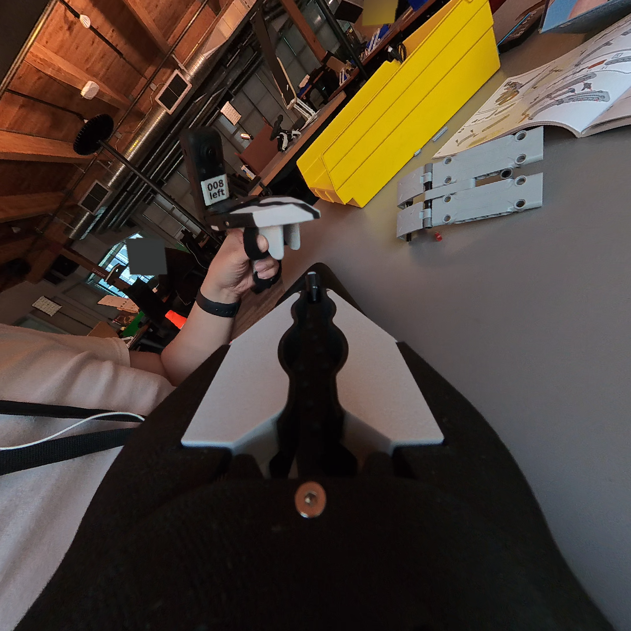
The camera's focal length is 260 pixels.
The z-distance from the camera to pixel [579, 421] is 10.9 cm.
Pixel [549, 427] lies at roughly 11.5 cm from the camera.
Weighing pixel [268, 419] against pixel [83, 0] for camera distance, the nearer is pixel [268, 419].
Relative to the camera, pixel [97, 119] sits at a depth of 210.2 cm.
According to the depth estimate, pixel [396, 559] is 4.3 cm from the camera.
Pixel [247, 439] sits 6.5 cm from the camera.
